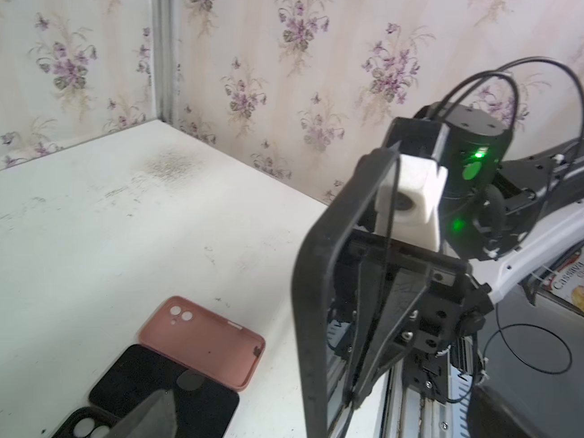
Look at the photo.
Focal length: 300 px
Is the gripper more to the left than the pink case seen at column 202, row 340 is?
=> no
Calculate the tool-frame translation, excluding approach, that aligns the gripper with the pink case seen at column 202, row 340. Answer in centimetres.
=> left: 16.4 and down: 21.6
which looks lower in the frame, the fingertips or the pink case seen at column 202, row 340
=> the fingertips
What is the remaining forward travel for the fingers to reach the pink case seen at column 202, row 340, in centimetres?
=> 24.0
